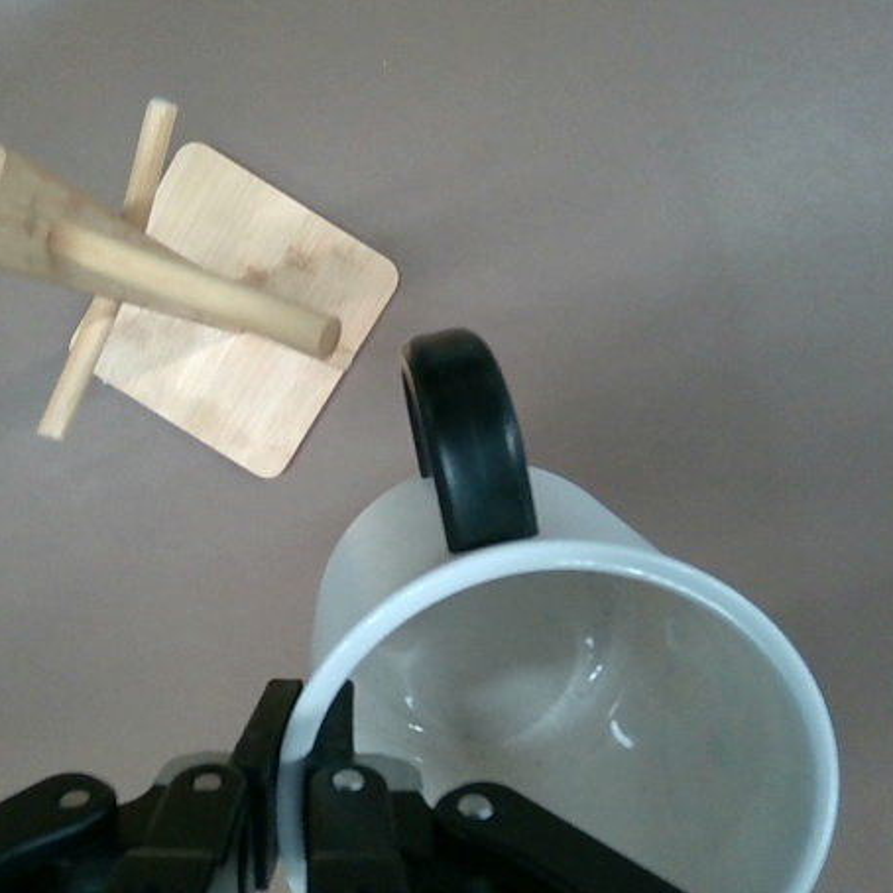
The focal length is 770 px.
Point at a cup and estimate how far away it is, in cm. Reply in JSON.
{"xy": [522, 648], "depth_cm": 20.8}
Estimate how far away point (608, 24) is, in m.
0.47
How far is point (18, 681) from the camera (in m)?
0.53
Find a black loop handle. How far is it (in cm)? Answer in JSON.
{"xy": [469, 443], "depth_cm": 12.9}
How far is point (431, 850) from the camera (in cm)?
10.8
